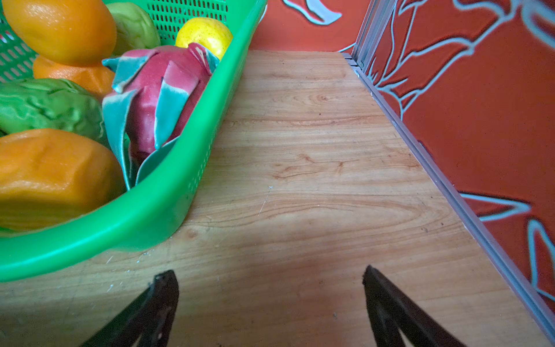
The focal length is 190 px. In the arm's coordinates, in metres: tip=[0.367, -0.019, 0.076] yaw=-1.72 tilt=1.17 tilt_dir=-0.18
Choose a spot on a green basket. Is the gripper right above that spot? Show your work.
Green basket: at (141, 218)
Going straight down, the gripper lands at: (264, 300)
Gap right in the image ~ -0.049 m
Gap up in the image ~ 0.012 m
Image right, in the arm's axes = (cos(yaw), sin(yaw)) = (cos(-1.72), sin(-1.72)) = (-0.149, -0.989)
Image up, in the arm's axes = (-sin(yaw), cos(yaw)) = (0.989, -0.149)
Move = gap right * image right + gap up * image up = -0.049 * (-0.149, -0.989) + 0.012 * (0.989, -0.149) = (0.019, 0.047) m
Goal = tip + move = (0.367, -0.019) + (0.019, 0.047) = (0.386, 0.028) m
Length of the move = sqrt(0.019**2 + 0.047**2) = 0.051 m
Lined up (within 0.02 m)? 0.051 >= 0.02, so no
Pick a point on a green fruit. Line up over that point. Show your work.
Green fruit: at (45, 103)
Going straight down, the gripper lands at: (264, 300)
Gap right in the image ~ -0.175 m
Gap up in the image ~ 0.114 m
Image right, in the arm's axes = (cos(yaw), sin(yaw)) = (cos(-1.72), sin(-1.72)) = (-0.149, -0.989)
Image up, in the arm's axes = (-sin(yaw), cos(yaw)) = (0.989, -0.149)
Move = gap right * image right + gap up * image up = -0.175 * (-0.149, -0.989) + 0.114 * (0.989, -0.149) = (0.139, 0.156) m
Goal = tip + move = (0.367, -0.019) + (0.139, 0.156) = (0.506, 0.137) m
Length of the move = sqrt(0.139**2 + 0.156**2) = 0.209 m
Lined up before the move (within 0.02 m)? 0.209 >= 0.02, so no
